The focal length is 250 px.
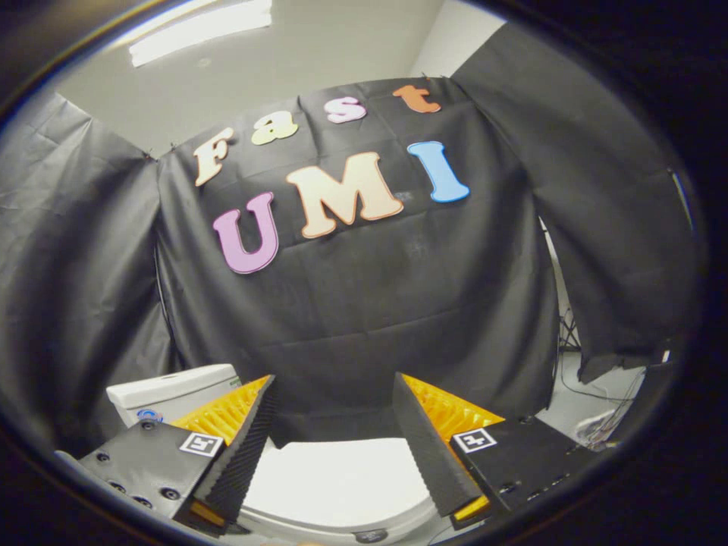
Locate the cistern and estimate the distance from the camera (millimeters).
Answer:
(174,390), 307 millimeters

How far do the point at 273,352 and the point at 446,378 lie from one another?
1.940ft

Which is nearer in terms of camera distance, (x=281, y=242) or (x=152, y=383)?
(x=152, y=383)

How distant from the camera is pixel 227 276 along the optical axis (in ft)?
2.690

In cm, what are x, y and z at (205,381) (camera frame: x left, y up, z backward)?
(32.7, -25.9, -39.5)

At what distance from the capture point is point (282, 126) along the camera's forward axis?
0.845m

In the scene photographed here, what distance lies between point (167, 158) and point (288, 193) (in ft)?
2.927

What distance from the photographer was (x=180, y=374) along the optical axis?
414 millimetres

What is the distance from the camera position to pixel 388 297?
742 mm

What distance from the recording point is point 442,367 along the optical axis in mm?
710

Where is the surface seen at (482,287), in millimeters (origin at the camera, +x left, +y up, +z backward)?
(-379, -50, -728)

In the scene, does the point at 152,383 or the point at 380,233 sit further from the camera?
the point at 380,233

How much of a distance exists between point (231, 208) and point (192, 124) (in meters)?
0.825

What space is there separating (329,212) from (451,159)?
50.0cm

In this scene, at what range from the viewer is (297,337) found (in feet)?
2.529

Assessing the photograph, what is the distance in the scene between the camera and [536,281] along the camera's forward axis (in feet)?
2.337

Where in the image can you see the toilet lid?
(333,481)

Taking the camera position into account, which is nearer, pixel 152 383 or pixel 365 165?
pixel 152 383

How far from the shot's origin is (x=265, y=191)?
2.697 feet
